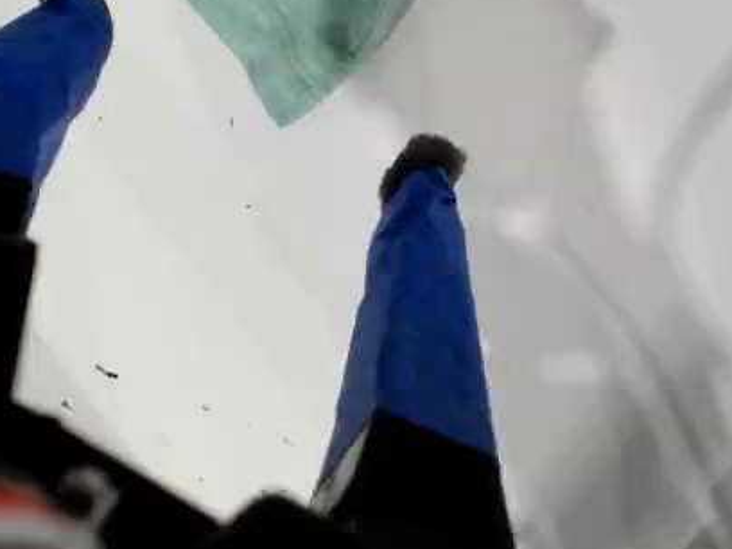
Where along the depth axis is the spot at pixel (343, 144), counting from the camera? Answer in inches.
around 9.6in
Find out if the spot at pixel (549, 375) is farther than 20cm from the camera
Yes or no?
yes
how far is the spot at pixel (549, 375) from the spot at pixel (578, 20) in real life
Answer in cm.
around 9.8cm
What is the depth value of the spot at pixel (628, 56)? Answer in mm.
around 200mm
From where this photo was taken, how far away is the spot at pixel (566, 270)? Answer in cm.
around 23.0cm
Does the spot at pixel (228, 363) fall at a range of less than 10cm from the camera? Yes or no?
no
